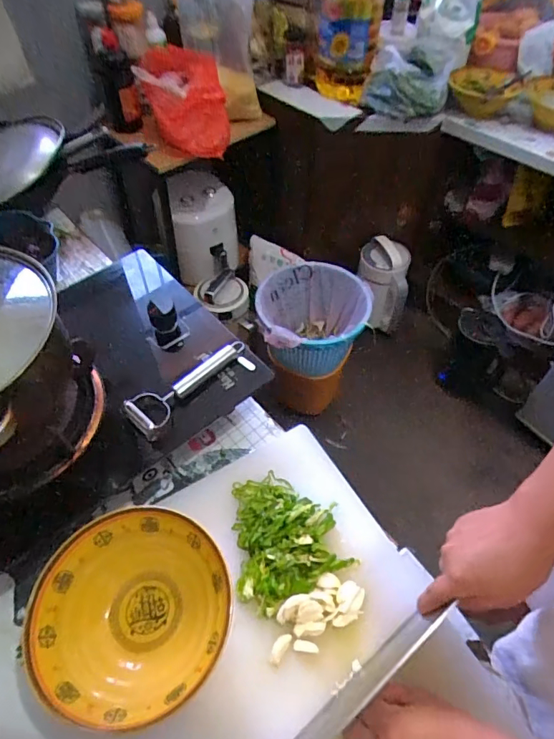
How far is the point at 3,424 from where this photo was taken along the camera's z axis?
1.263ft

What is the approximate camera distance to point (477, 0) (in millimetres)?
1345

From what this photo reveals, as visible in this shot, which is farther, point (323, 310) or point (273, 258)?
point (273, 258)

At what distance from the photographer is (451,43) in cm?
135.5

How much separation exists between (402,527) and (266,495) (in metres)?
1.087

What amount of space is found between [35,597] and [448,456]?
132.7cm

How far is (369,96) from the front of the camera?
4.168 feet

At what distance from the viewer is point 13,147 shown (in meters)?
0.927

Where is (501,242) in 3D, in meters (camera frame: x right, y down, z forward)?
(0.729, -0.413, 1.486)

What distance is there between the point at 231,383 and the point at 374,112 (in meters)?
1.076

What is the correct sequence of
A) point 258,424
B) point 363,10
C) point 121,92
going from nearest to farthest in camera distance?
point 258,424 < point 121,92 < point 363,10

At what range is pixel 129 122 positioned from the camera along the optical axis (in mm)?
1251

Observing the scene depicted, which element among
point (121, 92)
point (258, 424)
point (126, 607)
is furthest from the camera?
point (121, 92)

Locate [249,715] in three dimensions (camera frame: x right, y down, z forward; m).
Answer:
(-0.027, 0.332, 0.440)

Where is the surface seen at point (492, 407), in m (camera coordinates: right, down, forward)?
(0.703, 0.122, 1.490)

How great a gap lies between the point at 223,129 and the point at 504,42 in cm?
86.4

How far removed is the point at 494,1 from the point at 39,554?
185.2cm

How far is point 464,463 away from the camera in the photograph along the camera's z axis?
150.3 centimetres

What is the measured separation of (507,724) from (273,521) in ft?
0.977

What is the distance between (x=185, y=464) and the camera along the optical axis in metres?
0.616

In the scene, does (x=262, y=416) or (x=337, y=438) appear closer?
(x=262, y=416)

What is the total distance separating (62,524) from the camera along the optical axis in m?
0.556
